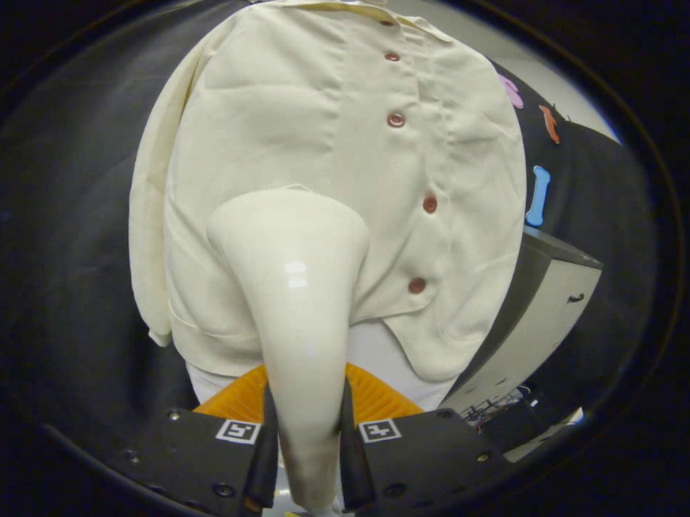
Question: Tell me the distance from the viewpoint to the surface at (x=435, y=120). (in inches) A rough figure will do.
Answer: 6 inches

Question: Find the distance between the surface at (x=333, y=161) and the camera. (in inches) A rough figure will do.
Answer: 6 inches

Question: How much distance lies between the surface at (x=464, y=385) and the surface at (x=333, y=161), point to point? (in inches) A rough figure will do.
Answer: 17 inches

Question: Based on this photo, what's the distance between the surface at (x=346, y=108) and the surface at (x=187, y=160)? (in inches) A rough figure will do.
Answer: 5 inches

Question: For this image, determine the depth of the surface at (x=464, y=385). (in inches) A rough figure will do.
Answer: 12 inches

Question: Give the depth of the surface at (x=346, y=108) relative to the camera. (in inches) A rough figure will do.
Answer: 5 inches

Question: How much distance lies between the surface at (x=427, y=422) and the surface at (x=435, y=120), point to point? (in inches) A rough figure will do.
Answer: 9 inches

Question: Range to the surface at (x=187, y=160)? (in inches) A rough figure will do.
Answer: 5 inches

